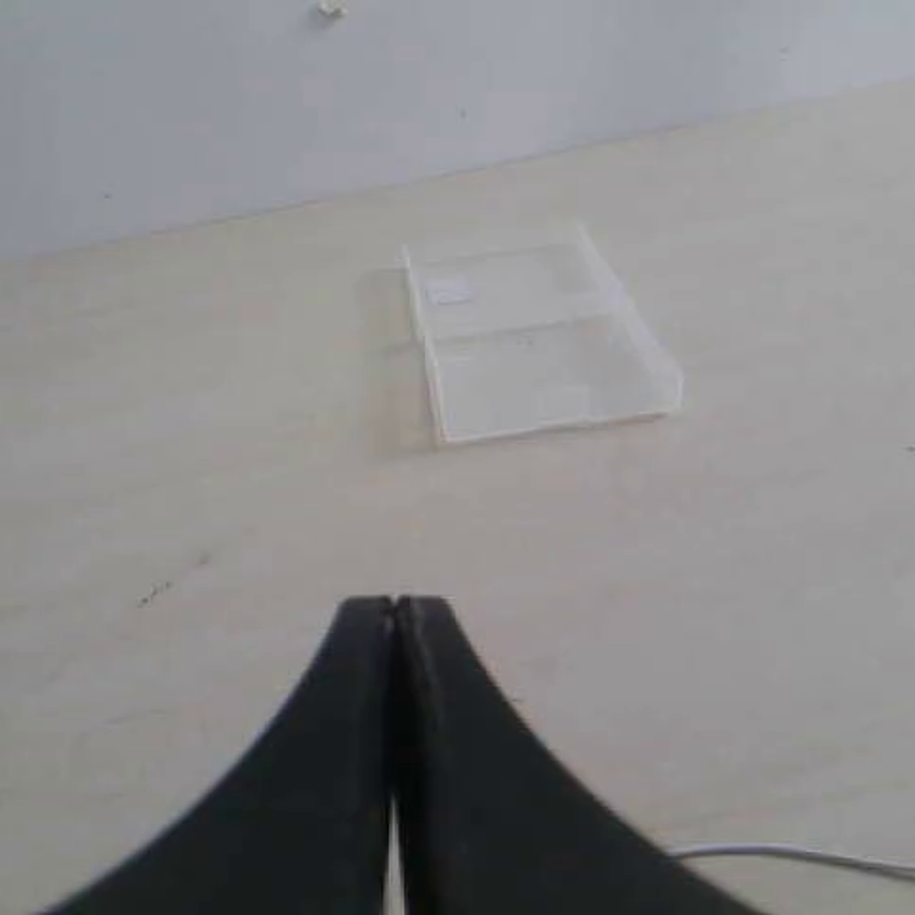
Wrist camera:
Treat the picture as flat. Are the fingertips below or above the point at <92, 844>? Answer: above
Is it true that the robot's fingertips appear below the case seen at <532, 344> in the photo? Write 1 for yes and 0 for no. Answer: 1
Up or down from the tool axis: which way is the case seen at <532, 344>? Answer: down
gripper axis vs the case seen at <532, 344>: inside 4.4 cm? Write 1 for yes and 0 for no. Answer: 0
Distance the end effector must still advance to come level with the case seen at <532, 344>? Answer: 37.0 cm
